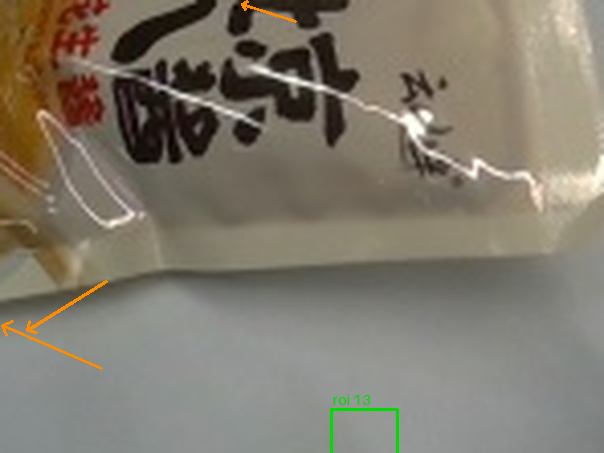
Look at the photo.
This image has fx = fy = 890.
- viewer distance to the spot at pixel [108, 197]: 13cm
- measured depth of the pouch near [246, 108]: 13cm
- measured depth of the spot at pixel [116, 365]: 13cm
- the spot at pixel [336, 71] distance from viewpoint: 14cm
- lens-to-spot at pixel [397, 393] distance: 13cm
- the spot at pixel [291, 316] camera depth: 13cm
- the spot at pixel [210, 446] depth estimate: 13cm
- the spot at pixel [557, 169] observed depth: 13cm
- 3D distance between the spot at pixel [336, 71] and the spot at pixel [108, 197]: 4cm
